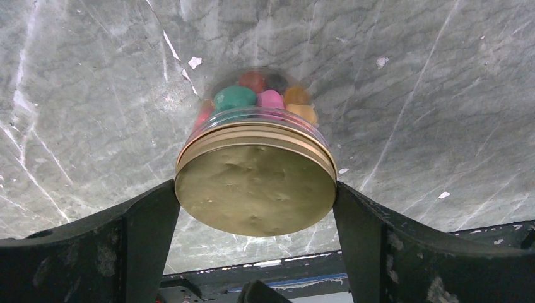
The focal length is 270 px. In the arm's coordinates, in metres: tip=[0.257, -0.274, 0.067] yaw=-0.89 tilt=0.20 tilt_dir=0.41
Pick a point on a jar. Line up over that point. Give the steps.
Jar: at (255, 181)
Going straight down, the gripper lands at: (255, 185)
Error right in the picture ≈ 0.001 m
Error up in the picture ≈ 0.017 m
Picture right, in the arm's axes = (cos(yaw), sin(yaw)) = (cos(-0.89), sin(-0.89)) = (0.629, -0.777)
Picture up, in the arm's axes = (-sin(yaw), cos(yaw)) = (0.777, 0.629)
Move = error right × picture right + error up × picture up = 0.001 × (0.629, -0.777) + 0.017 × (0.777, 0.629) = (0.014, 0.010) m
New position = tip + move = (0.257, -0.274) + (0.014, 0.010) = (0.271, -0.264) m
Length of the move = √(0.014² + 0.010²) = 0.017 m
Lined up before moving (within 0.02 m)? 0.017 < 0.02, so yes
